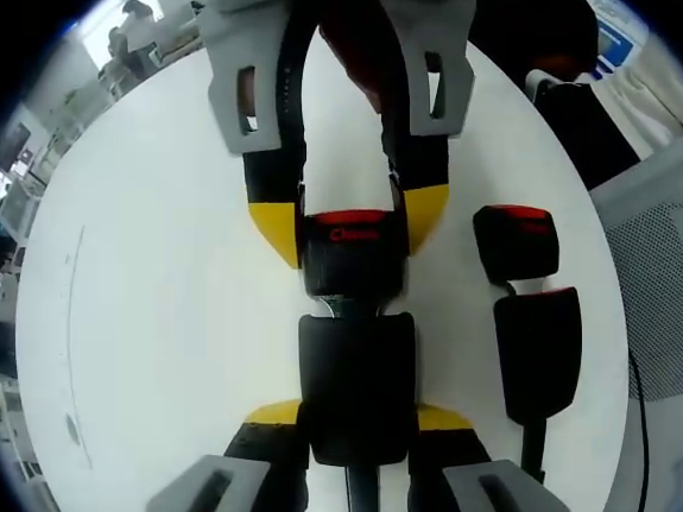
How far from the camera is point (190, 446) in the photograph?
10.6 cm

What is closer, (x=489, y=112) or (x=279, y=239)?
(x=279, y=239)

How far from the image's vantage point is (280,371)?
122 mm

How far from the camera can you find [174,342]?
5.13 inches

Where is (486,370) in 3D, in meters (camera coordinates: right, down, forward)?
(0.081, 0.062, 0.113)

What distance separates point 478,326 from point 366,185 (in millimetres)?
109

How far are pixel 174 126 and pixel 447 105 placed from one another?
10.96 inches

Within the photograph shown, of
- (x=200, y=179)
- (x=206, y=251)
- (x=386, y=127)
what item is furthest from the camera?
(x=200, y=179)

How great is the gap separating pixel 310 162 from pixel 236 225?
0.066 metres

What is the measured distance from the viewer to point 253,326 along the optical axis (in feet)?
0.431

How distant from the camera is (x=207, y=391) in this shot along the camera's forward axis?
11.9cm

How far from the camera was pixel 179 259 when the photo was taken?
0.150 metres

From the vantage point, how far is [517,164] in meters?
0.161

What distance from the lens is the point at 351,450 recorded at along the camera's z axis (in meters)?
0.079

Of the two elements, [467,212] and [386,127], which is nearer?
[386,127]

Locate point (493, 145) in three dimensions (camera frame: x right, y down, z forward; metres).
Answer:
(0.124, -0.096, 0.168)

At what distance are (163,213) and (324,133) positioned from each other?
143 mm

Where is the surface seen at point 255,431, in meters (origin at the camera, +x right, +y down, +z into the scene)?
(-0.031, 0.060, 0.068)

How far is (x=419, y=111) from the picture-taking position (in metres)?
0.080

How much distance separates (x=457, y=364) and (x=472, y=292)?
4.1 cm

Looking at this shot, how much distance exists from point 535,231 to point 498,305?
4.7cm

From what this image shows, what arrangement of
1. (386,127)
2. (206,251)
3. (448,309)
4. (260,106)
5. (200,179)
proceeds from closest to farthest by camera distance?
(260,106)
(386,127)
(448,309)
(206,251)
(200,179)
